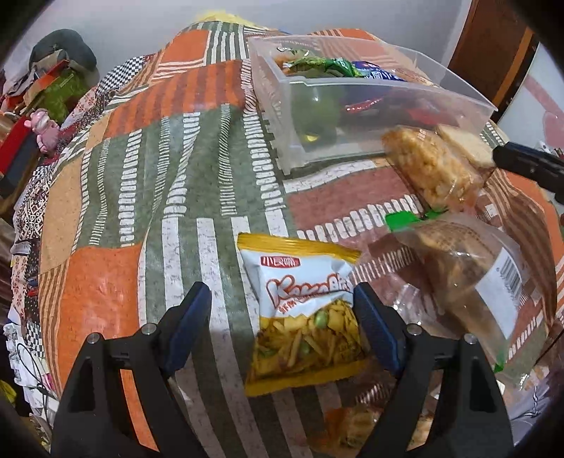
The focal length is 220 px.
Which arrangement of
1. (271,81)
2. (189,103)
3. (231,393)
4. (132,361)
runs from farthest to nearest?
(189,103) > (271,81) > (231,393) > (132,361)

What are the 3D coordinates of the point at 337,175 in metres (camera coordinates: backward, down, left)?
(-0.159, -0.040, -0.042)

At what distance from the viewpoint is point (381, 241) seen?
0.424 feet

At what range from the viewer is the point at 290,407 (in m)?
0.088

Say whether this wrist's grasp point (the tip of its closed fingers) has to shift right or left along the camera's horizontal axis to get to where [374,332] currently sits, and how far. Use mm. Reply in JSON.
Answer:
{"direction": "right", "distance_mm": 39}

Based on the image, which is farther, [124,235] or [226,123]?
[226,123]

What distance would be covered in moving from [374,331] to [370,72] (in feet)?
0.697

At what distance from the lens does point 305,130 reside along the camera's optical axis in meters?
0.135

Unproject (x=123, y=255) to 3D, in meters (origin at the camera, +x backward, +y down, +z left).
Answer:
(-0.136, 0.021, 0.125)

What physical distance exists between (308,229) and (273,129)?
10.4 cm

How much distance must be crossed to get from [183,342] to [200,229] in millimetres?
79

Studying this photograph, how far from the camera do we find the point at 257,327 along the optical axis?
0.112 meters

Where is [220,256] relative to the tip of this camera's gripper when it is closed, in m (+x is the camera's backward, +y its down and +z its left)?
(0.000, -0.017, 0.038)

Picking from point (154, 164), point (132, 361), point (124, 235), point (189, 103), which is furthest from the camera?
point (189, 103)

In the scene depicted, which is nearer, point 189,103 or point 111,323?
point 111,323

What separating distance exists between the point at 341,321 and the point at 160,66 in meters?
0.598

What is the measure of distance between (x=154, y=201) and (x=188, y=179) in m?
0.040

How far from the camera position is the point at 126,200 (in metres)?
0.152

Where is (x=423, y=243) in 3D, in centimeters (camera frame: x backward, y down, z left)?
(-9.1, 0.8, -7.0)

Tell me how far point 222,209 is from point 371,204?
104 millimetres

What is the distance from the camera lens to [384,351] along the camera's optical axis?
0.067 metres

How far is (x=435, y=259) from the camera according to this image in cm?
8.9

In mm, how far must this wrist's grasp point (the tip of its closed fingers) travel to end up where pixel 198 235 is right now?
62

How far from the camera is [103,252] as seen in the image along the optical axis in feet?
0.432

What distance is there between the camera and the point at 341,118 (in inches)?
5.12

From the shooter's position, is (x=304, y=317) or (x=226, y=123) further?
(x=226, y=123)

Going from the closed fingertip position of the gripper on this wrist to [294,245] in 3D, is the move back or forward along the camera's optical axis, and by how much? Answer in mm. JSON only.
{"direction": "back", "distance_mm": 18}
